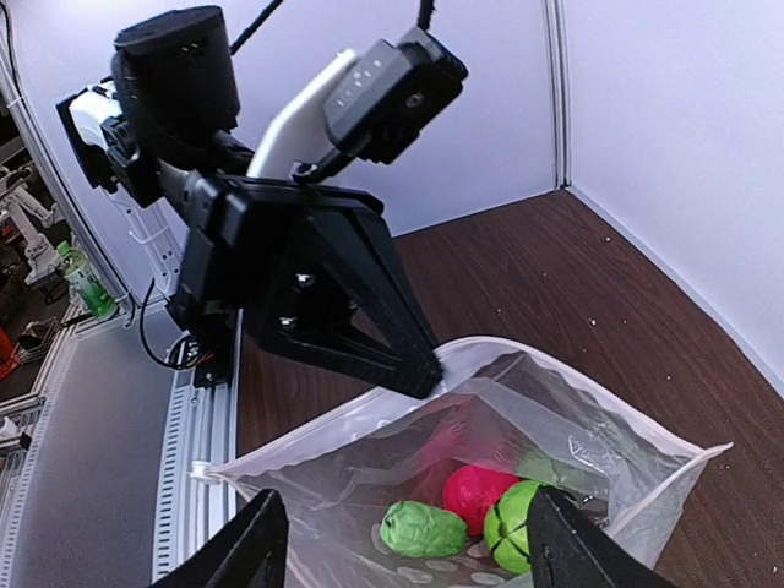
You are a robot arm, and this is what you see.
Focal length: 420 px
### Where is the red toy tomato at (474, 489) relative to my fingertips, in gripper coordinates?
0.068 m right, 0.217 m down, 0.183 m forward

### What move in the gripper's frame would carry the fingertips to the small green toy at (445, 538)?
0.036 m right, 0.212 m down, 0.126 m forward

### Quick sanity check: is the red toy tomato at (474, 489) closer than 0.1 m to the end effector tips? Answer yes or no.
no

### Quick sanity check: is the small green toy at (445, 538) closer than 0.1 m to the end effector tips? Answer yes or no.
no

